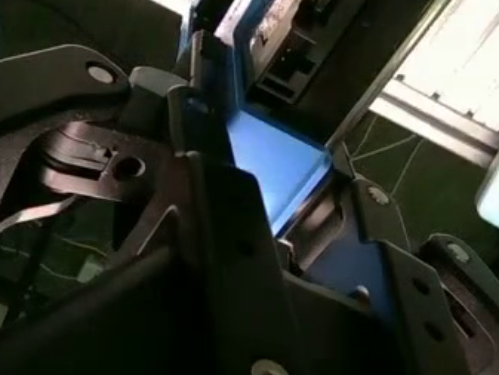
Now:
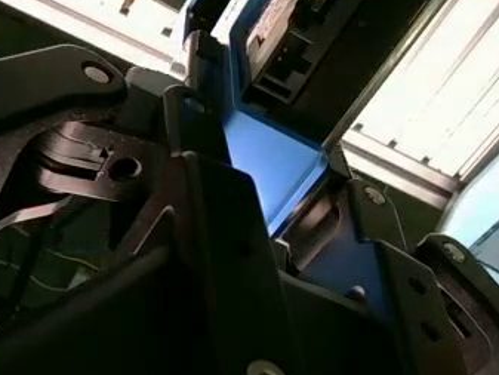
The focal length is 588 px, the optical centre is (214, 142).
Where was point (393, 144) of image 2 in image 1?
[436, 96]
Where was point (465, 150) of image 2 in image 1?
out of view
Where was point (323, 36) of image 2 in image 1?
moved
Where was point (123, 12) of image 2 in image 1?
out of view
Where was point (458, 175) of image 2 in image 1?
out of view
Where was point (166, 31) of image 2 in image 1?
out of view
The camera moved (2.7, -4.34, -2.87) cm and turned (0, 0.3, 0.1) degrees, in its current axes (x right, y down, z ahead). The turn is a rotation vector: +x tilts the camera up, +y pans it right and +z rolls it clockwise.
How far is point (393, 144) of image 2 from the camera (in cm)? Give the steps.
In image 1: (436, 96)
Lens distortion: small
Without the rotation = (436, 96) rotated by (0, -0.3, -0.1) degrees = (432, 96)
Parallax in y = 96 - 144 = -48 px
Pixels from centre = 96 - 142 = -46 px
Depth = (focal length * move down - pixels from centre * move ahead) / parallax = (588 * (-4.34) - (-46) * (-2.87)) / (-48) = (-2551.92 - 132.02) / (-48) = -2683.94 / (-48) = 55.9 cm
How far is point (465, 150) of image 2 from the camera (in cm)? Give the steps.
In image 1: out of view, so can't triangulate
Depth by eye: about 55.7 cm
